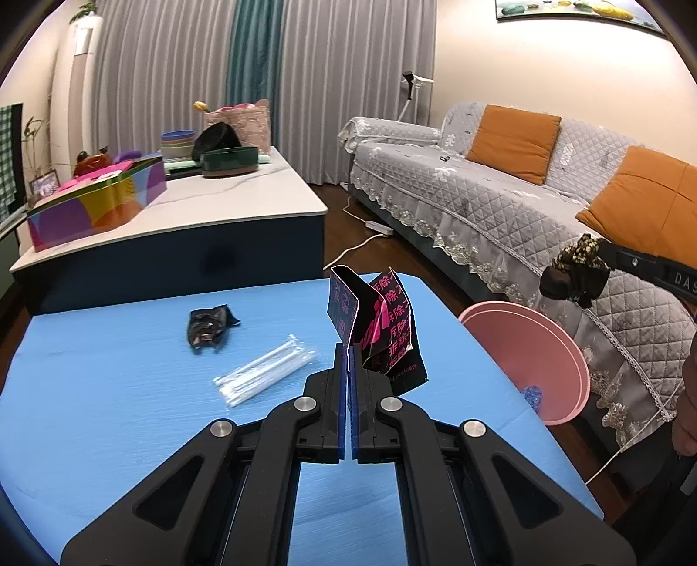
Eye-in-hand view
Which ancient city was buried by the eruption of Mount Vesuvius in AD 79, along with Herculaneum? The city of Pompeii was buried by that eruption.
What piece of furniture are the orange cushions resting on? The quilted grey sofa
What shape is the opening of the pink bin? The opening of the pink bin is round.
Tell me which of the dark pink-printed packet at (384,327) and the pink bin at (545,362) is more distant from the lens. The pink bin sits farther back.
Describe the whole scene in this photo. A black gripper holds a dark packet with pink printing above a blue-covered table in a living room. A crumpled black item and a clear packet of white sticks lie on the table, and a pink bin stands on the floor beside it. Behind are a white-topped counter with assorted containers, long curtains and a covered sofa with cushions.
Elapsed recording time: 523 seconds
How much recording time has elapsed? 523 seconds
